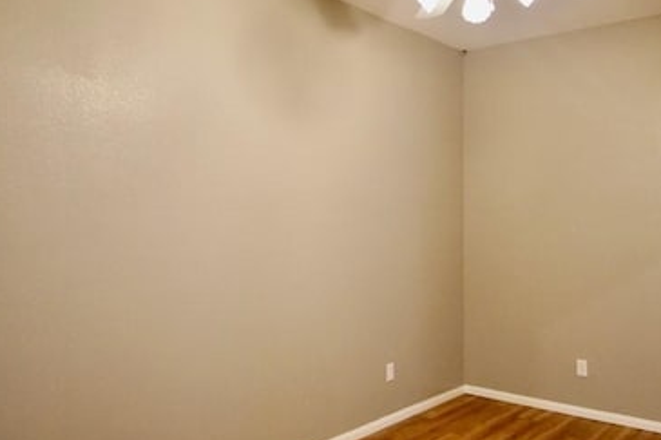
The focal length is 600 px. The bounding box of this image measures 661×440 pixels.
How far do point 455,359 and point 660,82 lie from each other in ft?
8.06

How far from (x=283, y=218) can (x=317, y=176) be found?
37 centimetres

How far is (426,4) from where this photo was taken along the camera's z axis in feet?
8.34

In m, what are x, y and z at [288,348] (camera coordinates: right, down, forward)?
(-0.23, 0.72, 3.41)

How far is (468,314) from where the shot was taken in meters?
4.75

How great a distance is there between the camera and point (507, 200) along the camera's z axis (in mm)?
4528

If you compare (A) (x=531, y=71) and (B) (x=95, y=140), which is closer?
(B) (x=95, y=140)

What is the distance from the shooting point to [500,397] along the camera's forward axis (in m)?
4.56

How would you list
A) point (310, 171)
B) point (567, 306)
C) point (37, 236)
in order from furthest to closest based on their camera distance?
1. point (567, 306)
2. point (310, 171)
3. point (37, 236)

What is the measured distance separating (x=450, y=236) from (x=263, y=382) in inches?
79.4

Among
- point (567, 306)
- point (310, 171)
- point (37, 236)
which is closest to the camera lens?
point (37, 236)

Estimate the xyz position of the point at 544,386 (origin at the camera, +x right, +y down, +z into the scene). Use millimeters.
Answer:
(1563, 1215, 4368)

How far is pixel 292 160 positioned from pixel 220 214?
59 centimetres

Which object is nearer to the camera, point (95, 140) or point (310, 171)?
point (95, 140)

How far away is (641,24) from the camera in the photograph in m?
3.91

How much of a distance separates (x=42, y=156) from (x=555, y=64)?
3449mm

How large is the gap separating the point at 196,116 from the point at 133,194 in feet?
1.66

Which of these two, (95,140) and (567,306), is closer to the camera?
(95,140)

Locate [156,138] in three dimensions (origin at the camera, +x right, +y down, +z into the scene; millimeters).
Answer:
(-790, -373, 2795)

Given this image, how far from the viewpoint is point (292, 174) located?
11.2 feet

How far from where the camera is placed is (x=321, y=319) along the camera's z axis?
3608 millimetres

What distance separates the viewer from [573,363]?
13.9 ft

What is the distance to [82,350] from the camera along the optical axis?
2.55 m
